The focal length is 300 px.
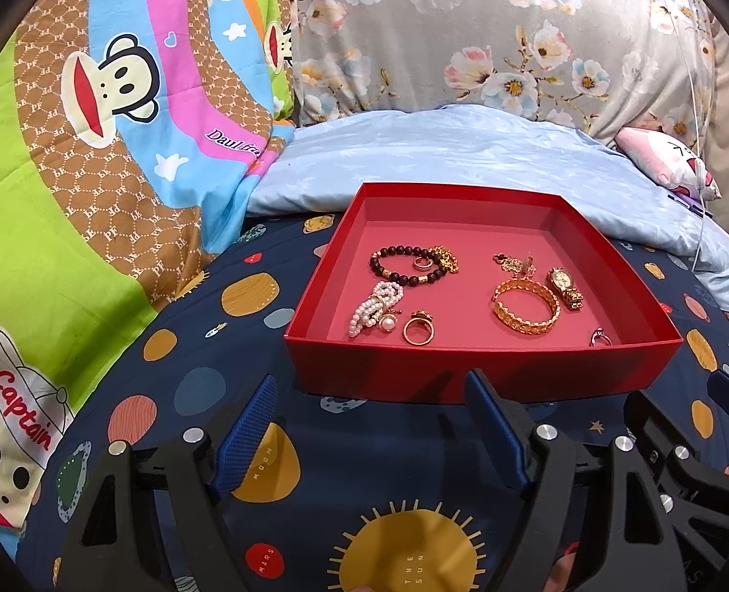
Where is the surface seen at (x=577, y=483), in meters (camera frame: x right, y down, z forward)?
(0.058, 0.052, 0.052)

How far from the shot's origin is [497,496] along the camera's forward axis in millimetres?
108

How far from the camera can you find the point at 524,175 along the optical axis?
1.263ft

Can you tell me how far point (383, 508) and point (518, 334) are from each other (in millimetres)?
145

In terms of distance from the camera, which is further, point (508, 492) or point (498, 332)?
point (498, 332)

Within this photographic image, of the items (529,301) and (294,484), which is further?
(529,301)

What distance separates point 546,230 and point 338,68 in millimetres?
964

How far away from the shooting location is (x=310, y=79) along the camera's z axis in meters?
0.867

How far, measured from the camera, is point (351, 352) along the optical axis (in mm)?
132

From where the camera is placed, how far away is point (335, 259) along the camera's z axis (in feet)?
0.717

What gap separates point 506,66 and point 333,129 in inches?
26.08

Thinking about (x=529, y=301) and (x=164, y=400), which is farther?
(x=529, y=301)

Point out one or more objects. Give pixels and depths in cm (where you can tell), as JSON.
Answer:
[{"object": "light blue blanket", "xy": [465, 150], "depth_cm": 51.1}, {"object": "gold watch", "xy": [565, 284], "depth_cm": 21.1}, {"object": "dark bead bracelet", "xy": [407, 265]}, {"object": "monkey-print quilt", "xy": [104, 126]}, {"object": "floral pillow", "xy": [489, 44]}, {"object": "gold bangle", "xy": [526, 307]}]

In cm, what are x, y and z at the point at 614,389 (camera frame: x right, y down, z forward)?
(15.5, 5.8, 12.7)

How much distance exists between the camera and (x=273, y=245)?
0.316m

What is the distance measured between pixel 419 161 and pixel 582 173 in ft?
1.198

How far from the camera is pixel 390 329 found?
0.197 metres

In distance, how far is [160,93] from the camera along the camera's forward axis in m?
0.308
